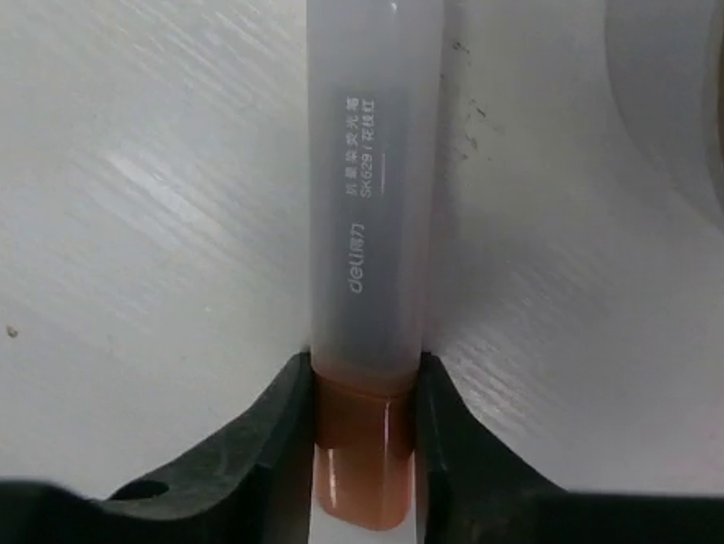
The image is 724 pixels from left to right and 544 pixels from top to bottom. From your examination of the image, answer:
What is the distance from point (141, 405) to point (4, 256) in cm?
4.6

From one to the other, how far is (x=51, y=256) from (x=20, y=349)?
2.8cm

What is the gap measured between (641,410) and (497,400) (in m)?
0.04

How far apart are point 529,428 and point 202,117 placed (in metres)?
0.10

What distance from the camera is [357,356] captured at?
5.03 inches

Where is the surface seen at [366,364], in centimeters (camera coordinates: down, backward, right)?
(1.8, -12.8, 0.1)

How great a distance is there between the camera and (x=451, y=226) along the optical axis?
130 millimetres

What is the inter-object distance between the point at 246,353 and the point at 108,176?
0.157ft

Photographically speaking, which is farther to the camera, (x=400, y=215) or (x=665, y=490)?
(x=665, y=490)

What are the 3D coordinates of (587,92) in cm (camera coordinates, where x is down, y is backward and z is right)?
(-3.3, -11.6, 4.1)

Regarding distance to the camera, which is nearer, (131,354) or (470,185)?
(470,185)

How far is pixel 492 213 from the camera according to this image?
0.13m

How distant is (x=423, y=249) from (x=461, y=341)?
0.03 meters

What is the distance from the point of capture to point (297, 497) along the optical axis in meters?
0.11

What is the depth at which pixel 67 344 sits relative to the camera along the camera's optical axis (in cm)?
15.0

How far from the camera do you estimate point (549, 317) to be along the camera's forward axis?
13.9cm

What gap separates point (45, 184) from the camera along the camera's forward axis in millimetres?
132

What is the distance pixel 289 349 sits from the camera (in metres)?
0.15

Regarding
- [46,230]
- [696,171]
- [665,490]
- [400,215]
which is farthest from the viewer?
[665,490]

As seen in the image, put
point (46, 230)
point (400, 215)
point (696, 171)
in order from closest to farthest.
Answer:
1. point (696, 171)
2. point (400, 215)
3. point (46, 230)

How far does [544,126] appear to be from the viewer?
4.69 inches

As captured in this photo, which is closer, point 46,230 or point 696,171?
point 696,171

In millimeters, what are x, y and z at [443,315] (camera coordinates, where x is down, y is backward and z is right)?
(9, -139, 18)
